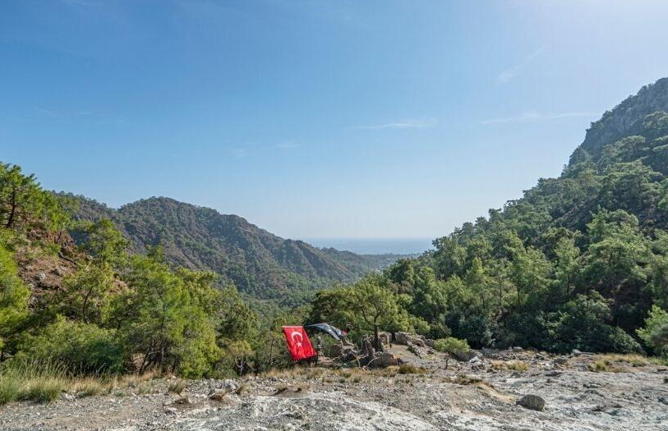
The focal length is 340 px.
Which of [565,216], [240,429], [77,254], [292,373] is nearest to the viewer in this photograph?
[240,429]

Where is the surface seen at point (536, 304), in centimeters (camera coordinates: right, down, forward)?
(2266, 1005, 3840)

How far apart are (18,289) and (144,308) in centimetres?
457

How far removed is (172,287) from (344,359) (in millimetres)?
11820

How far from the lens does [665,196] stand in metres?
56.2

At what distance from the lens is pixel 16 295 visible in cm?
1306

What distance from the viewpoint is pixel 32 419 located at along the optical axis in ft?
20.0

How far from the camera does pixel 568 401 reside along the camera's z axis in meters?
10.1

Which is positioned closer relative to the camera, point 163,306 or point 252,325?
point 163,306

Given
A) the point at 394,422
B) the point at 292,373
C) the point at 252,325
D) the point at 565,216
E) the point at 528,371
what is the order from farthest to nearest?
the point at 565,216, the point at 252,325, the point at 528,371, the point at 292,373, the point at 394,422

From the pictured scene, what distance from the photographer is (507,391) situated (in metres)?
11.4

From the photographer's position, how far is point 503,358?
23.8m

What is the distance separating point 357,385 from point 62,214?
28.8m

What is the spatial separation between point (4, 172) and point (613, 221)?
2884 inches

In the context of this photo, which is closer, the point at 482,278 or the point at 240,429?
the point at 240,429

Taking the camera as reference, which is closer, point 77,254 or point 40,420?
point 40,420

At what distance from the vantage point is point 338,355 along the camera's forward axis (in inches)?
957

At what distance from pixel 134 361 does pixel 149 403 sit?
10.5 meters

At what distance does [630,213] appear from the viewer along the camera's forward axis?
197ft

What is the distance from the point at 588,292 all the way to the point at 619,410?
113ft

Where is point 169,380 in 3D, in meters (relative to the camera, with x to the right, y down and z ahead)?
(-4.97, 5.00, 10.25)

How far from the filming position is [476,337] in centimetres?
3533

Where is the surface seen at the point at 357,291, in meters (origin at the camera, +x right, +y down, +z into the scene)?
(1.84, 5.97, 26.59)
